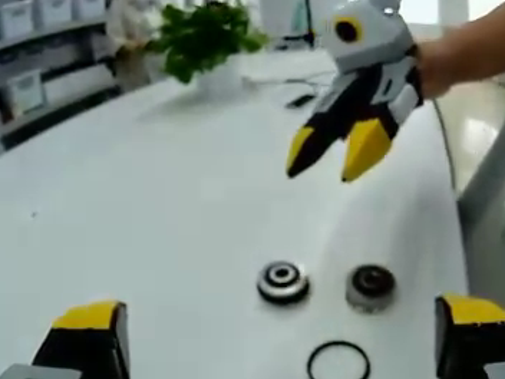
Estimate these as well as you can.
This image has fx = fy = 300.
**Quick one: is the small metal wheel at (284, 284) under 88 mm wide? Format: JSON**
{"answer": true}

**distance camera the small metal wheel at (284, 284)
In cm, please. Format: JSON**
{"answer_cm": 23.3}

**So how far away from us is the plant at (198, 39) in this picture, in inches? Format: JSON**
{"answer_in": 30.6}

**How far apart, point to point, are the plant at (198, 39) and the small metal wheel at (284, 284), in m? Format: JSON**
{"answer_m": 0.731}

